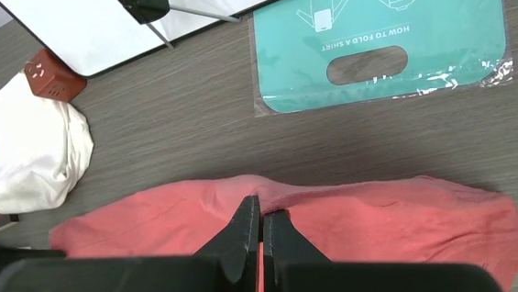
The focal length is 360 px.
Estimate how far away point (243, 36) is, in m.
0.44
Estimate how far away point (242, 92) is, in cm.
44.2
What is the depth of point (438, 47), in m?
0.34
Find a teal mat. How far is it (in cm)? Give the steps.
Position in the image: (379, 24)
Endpoints: (249, 35), (503, 2)
Span in pixels = √((503 − 249)² + (35 − 2)²) = 256 px
Real span ≈ 26.2 cm
Depth = focal length × real span / span in pixels = 360 × 26.2 / 256 = 36.8 cm
